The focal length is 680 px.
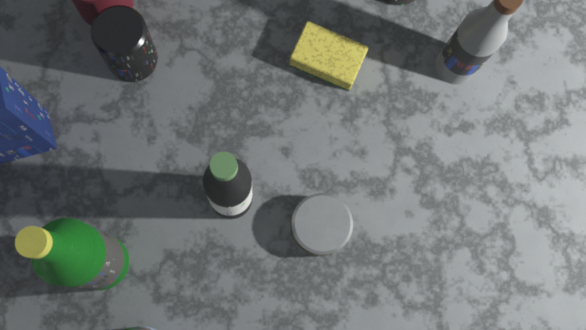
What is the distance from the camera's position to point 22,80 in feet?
3.227

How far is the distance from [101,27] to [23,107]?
0.481ft

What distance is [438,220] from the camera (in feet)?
3.193

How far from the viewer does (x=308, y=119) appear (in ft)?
3.262

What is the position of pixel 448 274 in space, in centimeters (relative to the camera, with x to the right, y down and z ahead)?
(22.0, 15.5, 95.8)

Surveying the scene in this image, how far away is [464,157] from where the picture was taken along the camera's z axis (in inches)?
39.17

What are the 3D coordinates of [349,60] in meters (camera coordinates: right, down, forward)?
(0.082, -0.152, 0.979)

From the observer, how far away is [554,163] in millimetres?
1000

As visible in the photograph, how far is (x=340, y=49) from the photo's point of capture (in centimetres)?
98.2

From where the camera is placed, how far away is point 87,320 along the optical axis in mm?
919

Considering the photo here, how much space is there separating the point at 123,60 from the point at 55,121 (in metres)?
0.157

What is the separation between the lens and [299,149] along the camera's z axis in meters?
0.984

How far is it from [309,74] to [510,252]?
1.274ft

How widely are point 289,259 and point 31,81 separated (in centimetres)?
45.7

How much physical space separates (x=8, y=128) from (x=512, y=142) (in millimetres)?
698

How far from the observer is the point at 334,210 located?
0.933m

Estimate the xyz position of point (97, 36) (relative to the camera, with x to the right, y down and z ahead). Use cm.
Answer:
(-25.8, -17.0, 88.8)
